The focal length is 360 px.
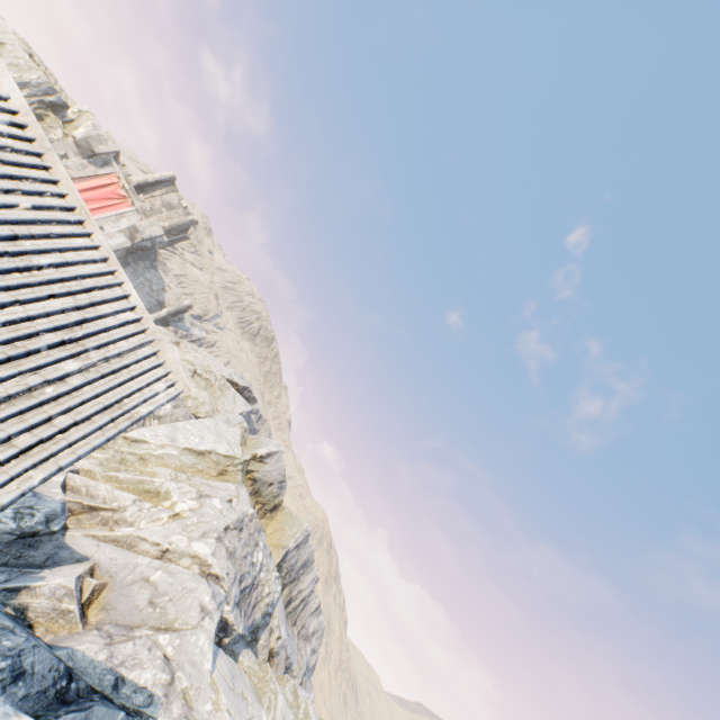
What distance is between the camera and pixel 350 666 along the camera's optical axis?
66.2 m

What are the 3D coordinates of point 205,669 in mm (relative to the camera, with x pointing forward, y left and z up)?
(10094, 4337, -8690)

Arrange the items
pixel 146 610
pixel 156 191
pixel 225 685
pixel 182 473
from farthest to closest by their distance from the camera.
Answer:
pixel 156 191
pixel 182 473
pixel 225 685
pixel 146 610

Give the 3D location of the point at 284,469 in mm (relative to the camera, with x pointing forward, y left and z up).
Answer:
(28438, 5999, -8665)

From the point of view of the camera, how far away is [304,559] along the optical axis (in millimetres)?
26984

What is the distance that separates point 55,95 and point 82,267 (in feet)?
134

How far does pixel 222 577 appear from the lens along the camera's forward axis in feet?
47.1

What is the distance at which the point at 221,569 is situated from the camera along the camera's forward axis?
47.3ft

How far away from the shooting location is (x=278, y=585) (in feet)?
68.4

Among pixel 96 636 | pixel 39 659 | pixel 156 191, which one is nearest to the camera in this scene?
pixel 39 659

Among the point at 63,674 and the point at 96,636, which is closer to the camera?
the point at 63,674

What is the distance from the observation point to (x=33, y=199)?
466 centimetres

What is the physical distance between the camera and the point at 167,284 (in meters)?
36.3

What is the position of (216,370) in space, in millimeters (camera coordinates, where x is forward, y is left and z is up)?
(36062, 14369, -1071)

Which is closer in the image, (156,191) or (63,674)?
(63,674)

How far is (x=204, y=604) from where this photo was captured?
11875 mm

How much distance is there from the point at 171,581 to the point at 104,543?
2831 millimetres

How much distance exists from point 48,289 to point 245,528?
16575 millimetres

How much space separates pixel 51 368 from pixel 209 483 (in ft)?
68.1

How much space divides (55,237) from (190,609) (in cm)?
1185

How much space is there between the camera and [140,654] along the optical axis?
926cm

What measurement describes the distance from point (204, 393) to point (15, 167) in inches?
1168

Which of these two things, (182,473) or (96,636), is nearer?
(96,636)
